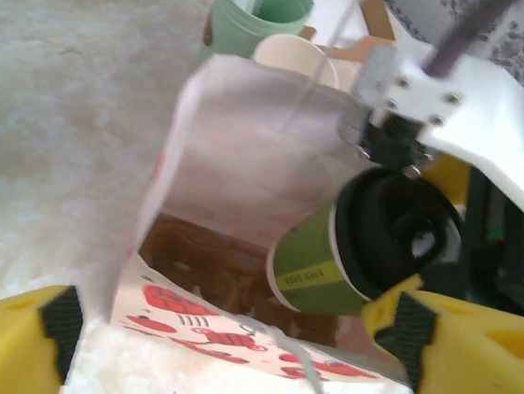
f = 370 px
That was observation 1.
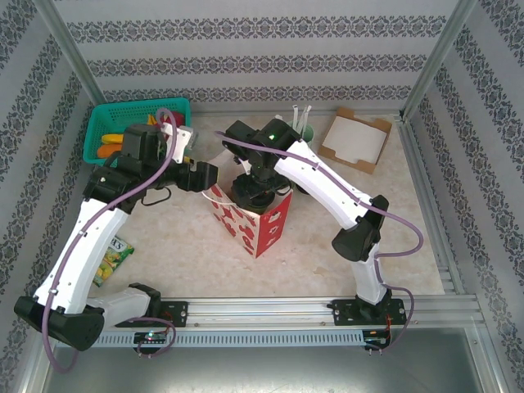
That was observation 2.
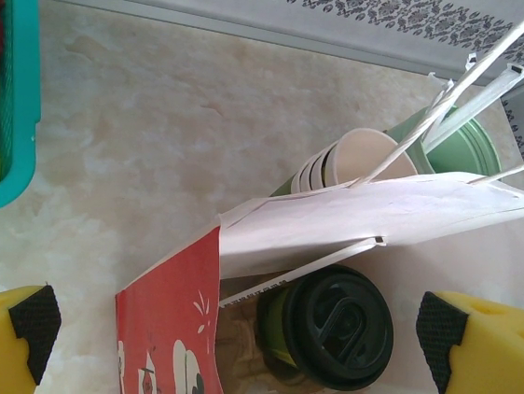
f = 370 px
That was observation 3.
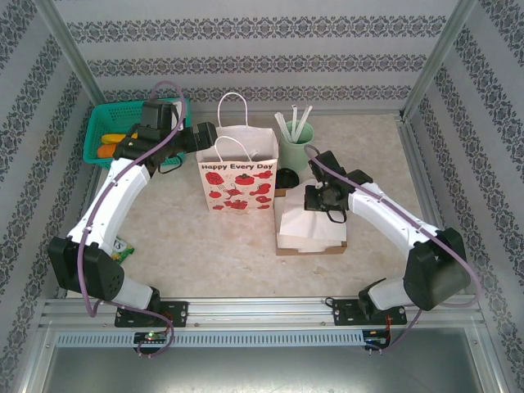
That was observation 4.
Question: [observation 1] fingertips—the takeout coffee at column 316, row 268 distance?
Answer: 13.0 centimetres in a straight line.

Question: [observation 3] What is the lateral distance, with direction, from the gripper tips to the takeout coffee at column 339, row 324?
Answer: 7.4 centimetres to the right.

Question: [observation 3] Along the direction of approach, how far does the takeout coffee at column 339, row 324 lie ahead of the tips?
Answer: 12.0 centimetres or so.

